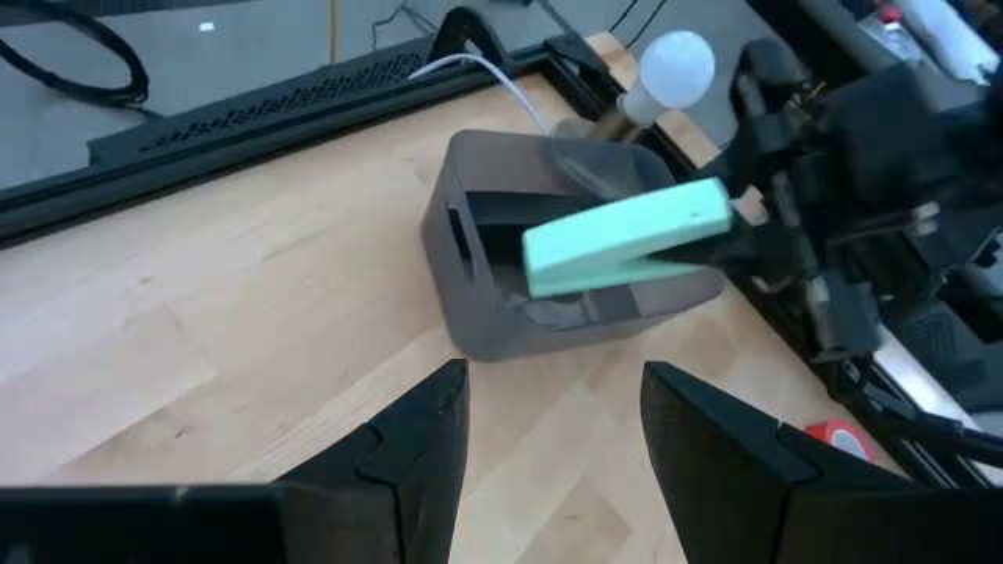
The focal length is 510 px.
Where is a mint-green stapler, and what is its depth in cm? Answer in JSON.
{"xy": [629, 235], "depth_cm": 28.1}
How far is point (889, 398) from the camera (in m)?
0.49
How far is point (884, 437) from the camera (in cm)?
49.0
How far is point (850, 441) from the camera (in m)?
0.44
